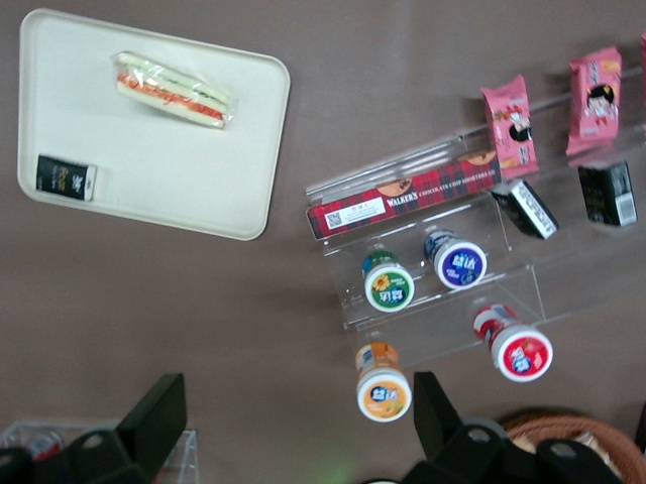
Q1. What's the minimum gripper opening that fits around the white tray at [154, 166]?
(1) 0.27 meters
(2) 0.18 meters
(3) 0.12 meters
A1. 1

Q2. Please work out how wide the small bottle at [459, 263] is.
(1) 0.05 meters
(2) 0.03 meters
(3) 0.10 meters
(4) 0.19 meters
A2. 1

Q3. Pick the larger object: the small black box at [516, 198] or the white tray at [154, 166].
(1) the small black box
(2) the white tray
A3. 2

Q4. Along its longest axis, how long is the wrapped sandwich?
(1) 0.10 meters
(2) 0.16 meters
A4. 2

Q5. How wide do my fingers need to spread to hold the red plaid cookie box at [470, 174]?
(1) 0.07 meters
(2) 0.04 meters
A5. 2

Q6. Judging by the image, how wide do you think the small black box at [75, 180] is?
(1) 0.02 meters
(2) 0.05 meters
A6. 2

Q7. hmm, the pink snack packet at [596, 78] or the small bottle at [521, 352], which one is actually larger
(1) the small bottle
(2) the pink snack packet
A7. 2

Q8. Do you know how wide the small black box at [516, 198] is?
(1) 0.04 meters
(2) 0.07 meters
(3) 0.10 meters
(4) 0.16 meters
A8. 1

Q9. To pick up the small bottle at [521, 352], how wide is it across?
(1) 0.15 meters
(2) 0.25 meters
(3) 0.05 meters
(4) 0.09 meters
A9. 3

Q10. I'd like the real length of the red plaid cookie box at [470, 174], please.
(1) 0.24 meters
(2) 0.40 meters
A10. 1

